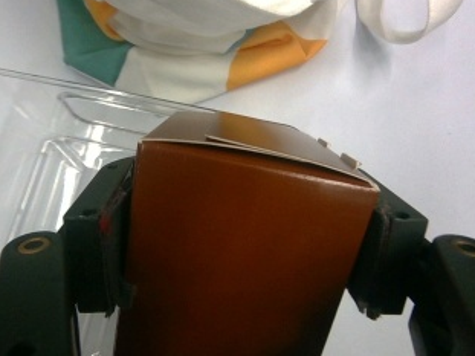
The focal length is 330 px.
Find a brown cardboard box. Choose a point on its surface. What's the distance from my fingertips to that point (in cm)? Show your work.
Where the fingertips would meet: pixel (228, 178), depth ≈ 11.2 cm
Brown cardboard box: pixel (254, 203), depth ≈ 7.4 cm
Forward = object depth - fingertip depth = 7.4 - 11.2 = -3.8 cm
Right of the fingertips ≈ 0.3 cm
Down from the fingertips ≈ 0.5 cm
Total distance = sqrt(forward^2 + right^2 + down^2) = sqrt((-3.8)^2 + 0.3^2 + 0.5^2) = 3.8 cm
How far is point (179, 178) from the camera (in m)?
0.074
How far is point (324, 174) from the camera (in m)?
0.074
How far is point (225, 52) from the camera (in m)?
0.215
